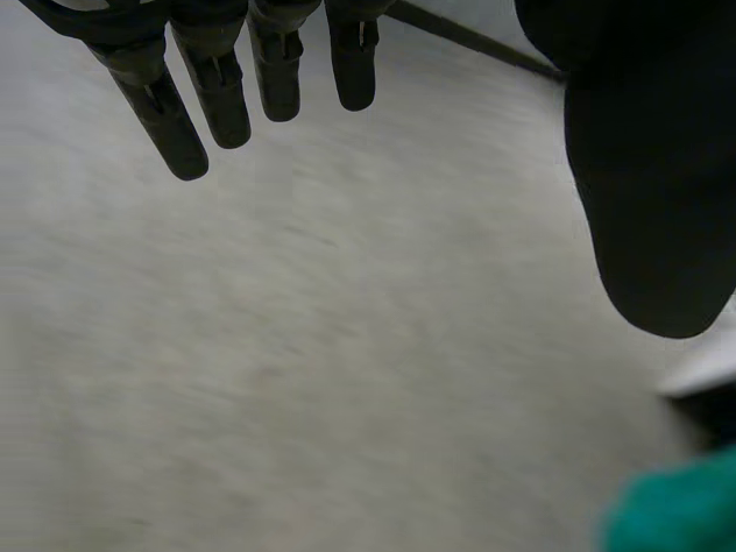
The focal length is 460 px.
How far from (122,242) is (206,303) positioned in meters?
0.161

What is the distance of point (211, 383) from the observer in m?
0.694

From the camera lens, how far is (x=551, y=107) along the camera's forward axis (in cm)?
234.2

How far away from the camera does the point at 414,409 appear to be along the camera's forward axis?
89.2 centimetres

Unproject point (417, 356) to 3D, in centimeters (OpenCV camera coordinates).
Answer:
(10.4, 17.1, 96.4)

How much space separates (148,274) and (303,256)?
299 mm

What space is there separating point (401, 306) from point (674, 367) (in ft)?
4.229

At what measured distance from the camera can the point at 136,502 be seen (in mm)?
568

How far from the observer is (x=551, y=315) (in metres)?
1.354

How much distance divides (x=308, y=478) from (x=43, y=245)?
1.715 ft

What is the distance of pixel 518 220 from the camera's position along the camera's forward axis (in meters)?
1.533

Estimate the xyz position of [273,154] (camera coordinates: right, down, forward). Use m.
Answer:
(-0.211, -0.271, 1.018)

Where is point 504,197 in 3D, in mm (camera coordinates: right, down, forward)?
(464, -267, 1552)

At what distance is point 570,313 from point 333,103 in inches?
37.41

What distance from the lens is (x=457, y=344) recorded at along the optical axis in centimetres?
105.7

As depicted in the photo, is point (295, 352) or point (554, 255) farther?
point (554, 255)

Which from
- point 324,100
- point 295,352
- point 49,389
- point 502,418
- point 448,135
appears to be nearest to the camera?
point 49,389

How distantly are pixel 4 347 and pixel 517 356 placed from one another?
1034mm

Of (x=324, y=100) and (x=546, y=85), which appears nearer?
(x=324, y=100)

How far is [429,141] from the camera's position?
56.98 inches

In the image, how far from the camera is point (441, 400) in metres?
0.943

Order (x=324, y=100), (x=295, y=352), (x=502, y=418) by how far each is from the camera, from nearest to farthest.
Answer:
(x=295, y=352), (x=502, y=418), (x=324, y=100)
